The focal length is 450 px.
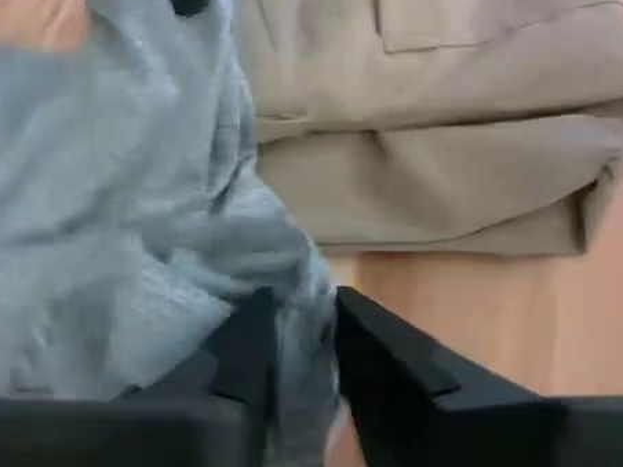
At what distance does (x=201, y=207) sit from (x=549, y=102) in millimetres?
171

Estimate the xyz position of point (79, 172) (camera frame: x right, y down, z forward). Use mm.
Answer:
(-89, -23, 163)

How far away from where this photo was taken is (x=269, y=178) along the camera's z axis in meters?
0.209

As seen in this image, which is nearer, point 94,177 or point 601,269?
point 94,177

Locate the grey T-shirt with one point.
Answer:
[295, 284]

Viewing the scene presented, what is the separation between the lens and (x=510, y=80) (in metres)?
0.217

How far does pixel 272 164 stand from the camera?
0.693ft

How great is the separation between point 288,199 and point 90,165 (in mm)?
86

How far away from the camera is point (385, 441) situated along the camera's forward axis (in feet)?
0.250

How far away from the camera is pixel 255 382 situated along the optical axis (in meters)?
0.065

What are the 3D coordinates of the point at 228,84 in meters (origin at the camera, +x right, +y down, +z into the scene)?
(-0.031, -0.055, 0.164)

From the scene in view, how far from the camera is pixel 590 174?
0.206 meters

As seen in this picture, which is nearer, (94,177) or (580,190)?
(94,177)

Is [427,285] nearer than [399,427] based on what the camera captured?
No

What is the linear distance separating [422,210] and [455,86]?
6.1 centimetres

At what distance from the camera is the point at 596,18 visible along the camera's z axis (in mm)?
229

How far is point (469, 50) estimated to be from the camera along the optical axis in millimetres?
219

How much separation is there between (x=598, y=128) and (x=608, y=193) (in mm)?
30
